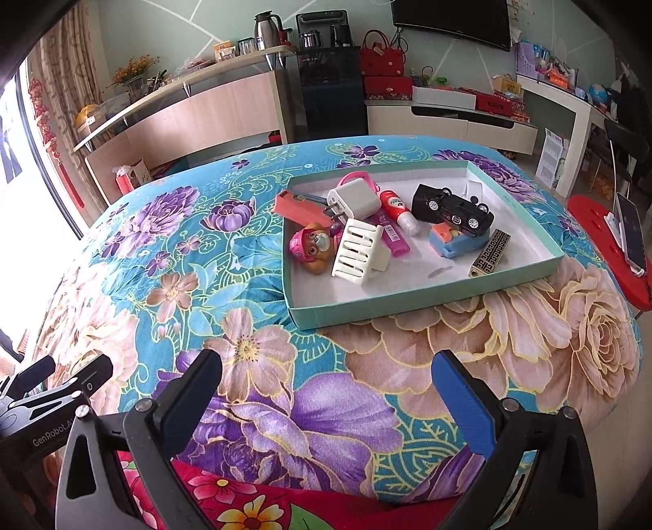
How much farther the point at (x=346, y=125) is than the point at (x=211, y=442) from the camera: 40.6 inches.
A straight line from the point at (x=211, y=442) to the point at (x=213, y=95) would be 65.6 inches long.
The z-distance from the camera to the point at (x=417, y=280) is 8.6 inches.
